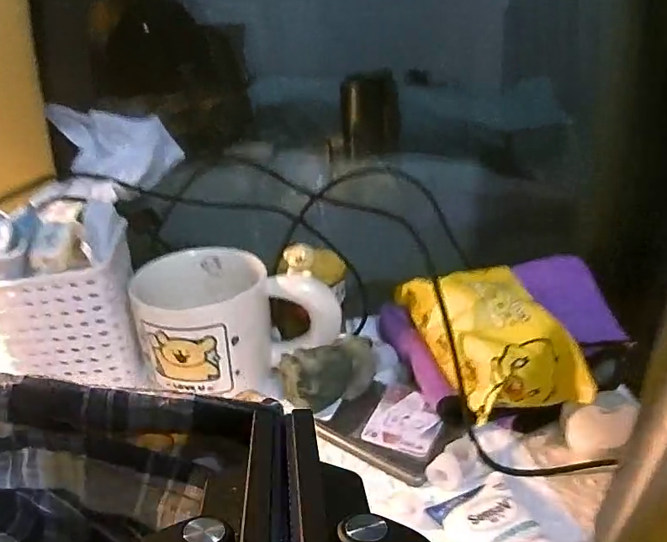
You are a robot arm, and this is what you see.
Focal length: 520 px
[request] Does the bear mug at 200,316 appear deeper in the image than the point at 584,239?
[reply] no
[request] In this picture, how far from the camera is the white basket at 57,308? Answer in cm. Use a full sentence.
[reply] The white basket at 57,308 lies at roughly 28.1 cm from the camera.
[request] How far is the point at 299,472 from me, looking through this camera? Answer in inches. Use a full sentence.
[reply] The range from the camera to the point at 299,472 is 3.7 in.
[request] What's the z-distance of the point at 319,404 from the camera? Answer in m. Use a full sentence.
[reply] Measured from the camera, the point at 319,404 is 0.319 m away.
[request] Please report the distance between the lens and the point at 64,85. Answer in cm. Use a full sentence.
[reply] Seen from the camera, the point at 64,85 lies at a depth of 34.5 cm.
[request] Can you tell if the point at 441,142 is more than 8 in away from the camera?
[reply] yes
